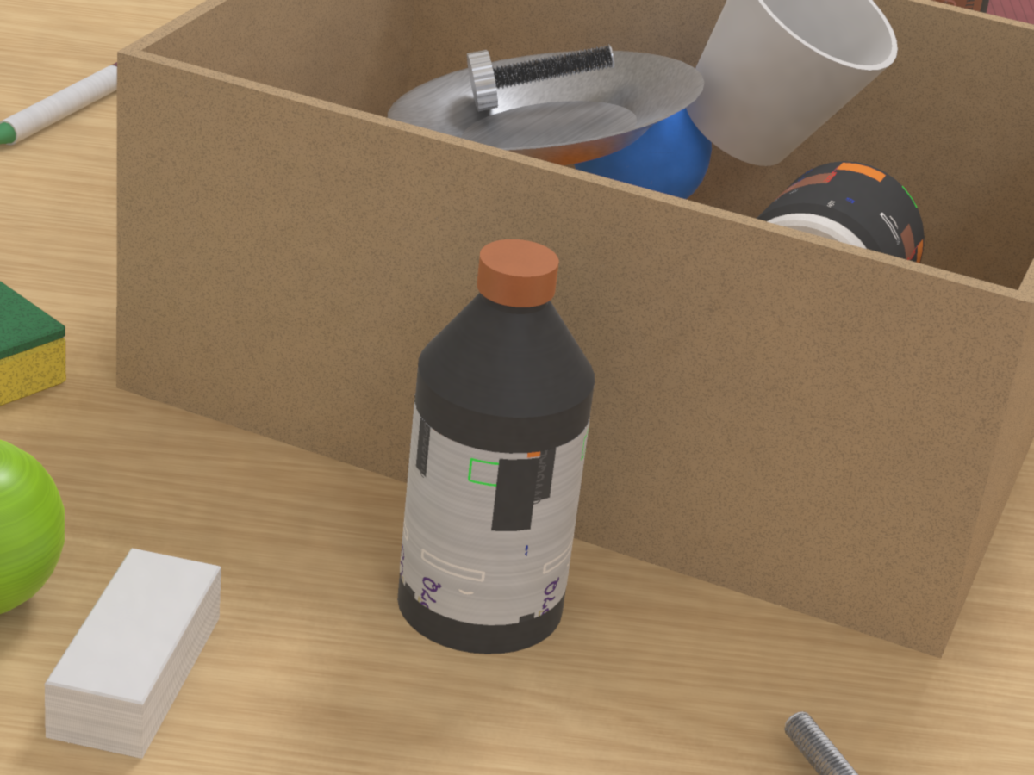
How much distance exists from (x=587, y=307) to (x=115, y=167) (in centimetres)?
42.3

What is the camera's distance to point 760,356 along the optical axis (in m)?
0.846

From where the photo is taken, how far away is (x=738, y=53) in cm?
100.3

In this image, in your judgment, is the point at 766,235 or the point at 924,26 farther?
the point at 924,26

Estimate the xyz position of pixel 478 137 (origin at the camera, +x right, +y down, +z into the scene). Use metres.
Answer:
(-0.018, -0.121, 1.014)

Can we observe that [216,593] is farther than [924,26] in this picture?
No

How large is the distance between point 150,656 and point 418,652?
11.5cm

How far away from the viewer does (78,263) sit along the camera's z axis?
109.2cm

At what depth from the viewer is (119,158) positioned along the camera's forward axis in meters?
0.931

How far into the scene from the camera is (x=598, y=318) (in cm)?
86.9

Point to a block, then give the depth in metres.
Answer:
(133, 654), 0.785 metres

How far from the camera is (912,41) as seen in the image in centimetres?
107.0

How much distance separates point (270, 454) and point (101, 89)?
0.391m

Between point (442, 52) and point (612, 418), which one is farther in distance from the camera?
point (442, 52)

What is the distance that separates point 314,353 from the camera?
93.6cm

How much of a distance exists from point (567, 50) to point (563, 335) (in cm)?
38.1

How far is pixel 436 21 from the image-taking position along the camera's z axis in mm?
1173

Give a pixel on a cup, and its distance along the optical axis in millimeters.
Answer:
(784, 72), 992 millimeters

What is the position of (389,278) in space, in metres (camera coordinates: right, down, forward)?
(-0.054, -0.047, 0.902)
